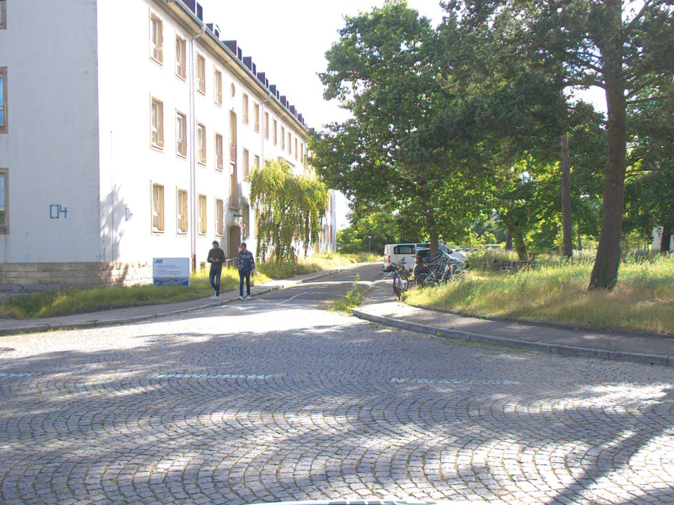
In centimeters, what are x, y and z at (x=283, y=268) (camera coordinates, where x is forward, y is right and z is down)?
(3781, -299, 84)

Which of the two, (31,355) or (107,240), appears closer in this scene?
(31,355)

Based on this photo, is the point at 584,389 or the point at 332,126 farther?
the point at 332,126

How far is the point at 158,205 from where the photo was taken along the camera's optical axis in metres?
29.8

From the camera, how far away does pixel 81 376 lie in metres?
8.36

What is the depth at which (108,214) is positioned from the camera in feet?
80.8

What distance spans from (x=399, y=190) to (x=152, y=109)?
38.6 feet

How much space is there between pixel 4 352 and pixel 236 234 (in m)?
31.7

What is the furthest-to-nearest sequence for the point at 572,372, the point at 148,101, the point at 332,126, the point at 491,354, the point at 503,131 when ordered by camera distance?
the point at 332,126 > the point at 148,101 > the point at 503,131 > the point at 491,354 > the point at 572,372

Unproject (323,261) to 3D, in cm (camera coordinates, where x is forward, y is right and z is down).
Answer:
(6121, -120, 76)

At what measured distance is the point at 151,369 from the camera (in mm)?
8712

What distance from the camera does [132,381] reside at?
7971 millimetres

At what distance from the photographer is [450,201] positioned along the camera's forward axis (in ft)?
108

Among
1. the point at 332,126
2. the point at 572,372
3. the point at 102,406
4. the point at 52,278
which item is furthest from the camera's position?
the point at 332,126

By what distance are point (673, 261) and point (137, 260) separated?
67.4ft

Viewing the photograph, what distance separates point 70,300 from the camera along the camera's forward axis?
21.6m

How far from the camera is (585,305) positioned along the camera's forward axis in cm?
1418

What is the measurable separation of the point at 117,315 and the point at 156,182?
12560 millimetres

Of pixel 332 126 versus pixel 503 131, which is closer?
pixel 503 131

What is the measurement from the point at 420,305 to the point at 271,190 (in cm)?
2623

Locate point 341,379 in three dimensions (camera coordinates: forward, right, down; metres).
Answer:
(7.97, 0.06, 1.42)

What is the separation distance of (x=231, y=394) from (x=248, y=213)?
124ft

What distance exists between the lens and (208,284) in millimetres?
25447
